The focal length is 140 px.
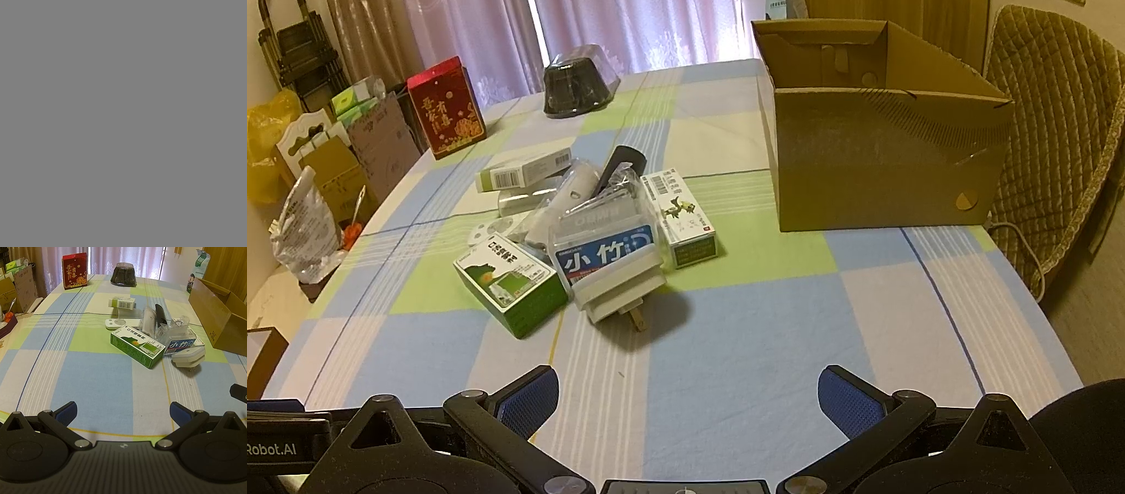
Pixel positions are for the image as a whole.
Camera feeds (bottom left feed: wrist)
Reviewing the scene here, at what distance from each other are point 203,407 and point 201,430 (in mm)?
207

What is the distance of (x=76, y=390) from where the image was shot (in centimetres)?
24.8

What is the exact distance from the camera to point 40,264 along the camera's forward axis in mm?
1084

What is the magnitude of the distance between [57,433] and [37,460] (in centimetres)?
2.5

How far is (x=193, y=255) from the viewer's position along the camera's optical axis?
0.610m

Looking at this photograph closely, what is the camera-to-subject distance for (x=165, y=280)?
120.0cm

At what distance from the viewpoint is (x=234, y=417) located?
0.070m

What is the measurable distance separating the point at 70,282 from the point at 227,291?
72.3 cm

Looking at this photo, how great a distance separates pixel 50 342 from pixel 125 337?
188 mm

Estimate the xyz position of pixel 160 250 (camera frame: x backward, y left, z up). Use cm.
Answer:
(-106.1, -39.2, 126.2)

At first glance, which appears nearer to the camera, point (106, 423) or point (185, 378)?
point (106, 423)

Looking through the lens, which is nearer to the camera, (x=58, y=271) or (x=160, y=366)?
(x=160, y=366)

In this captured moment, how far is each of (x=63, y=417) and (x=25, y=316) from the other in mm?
1100

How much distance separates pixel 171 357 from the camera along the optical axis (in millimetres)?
296

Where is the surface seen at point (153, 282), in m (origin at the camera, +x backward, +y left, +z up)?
(-0.650, -0.164, 0.474)

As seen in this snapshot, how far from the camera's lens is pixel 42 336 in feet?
1.090

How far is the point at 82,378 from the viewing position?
0.870 feet

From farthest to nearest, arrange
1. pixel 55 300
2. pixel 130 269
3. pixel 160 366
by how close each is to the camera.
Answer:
pixel 130 269 > pixel 55 300 > pixel 160 366

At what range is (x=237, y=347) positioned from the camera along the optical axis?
1.115 ft

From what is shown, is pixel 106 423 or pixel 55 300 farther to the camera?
pixel 55 300

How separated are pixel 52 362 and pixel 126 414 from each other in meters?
0.191

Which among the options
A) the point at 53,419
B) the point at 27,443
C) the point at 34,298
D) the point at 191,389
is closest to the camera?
the point at 27,443

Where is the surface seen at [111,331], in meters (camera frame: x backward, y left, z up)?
(-0.359, 0.032, 0.102)
